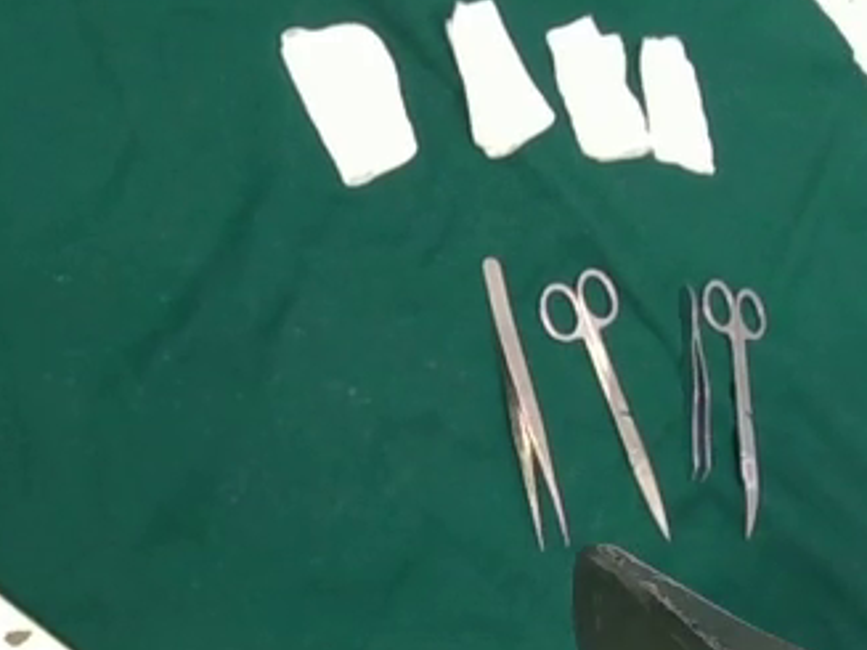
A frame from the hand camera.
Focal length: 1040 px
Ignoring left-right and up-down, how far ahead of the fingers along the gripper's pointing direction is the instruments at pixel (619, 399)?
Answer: The instruments at pixel (619, 399): 9.8 inches.
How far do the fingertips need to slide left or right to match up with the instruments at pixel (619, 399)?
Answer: Best guess: 5.9 inches right.
